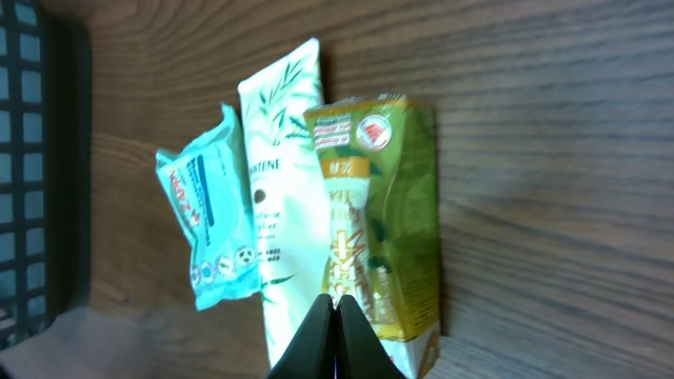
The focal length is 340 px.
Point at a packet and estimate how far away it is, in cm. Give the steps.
Location: (202, 177)
Opposite edges: (195, 139), (241, 297)
Size in pixels = √((241 − 195)² + (297 − 139)²) = 165 px
True size ≈ 11.8 cm
Distance = focal length × true size / size in pixels = 340 × 11.8 / 165 = 24.3 cm
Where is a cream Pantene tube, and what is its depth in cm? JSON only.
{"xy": [279, 93], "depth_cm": 19.8}
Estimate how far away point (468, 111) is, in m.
0.169
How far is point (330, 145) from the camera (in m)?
0.152
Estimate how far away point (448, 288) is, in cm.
18.1
